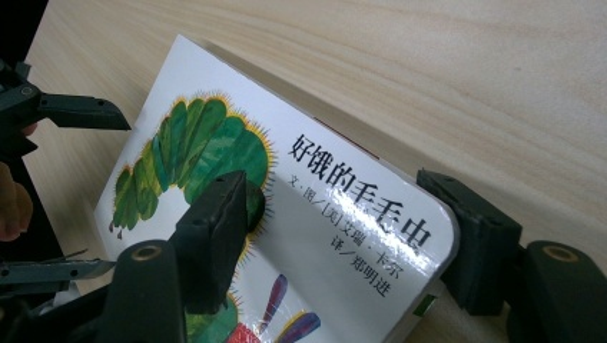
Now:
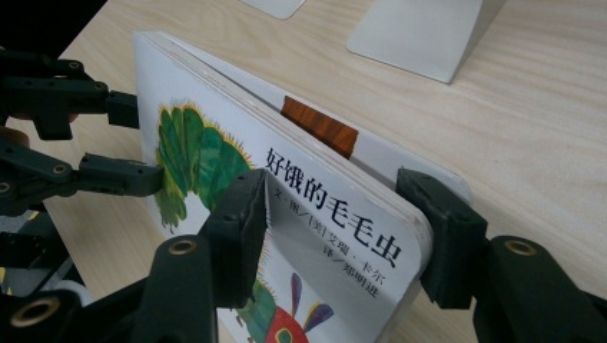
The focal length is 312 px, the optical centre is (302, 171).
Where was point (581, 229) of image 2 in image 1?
out of view
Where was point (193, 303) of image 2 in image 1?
on the gripper
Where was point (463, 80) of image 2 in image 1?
out of view
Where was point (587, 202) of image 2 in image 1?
out of view
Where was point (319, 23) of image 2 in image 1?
out of view
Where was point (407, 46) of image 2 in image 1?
out of view
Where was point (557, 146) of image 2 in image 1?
out of view
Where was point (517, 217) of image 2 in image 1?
[557, 161]
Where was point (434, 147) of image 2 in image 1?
[419, 65]
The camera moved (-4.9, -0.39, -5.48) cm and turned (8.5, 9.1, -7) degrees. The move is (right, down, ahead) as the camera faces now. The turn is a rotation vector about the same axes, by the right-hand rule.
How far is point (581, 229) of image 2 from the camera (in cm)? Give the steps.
Match in image 1: out of view, so can't triangulate
Depth: about 14.4 cm
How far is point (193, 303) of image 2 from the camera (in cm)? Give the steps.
Match in image 1: it moves with the camera, so can't triangulate
Depth: about 5.1 cm
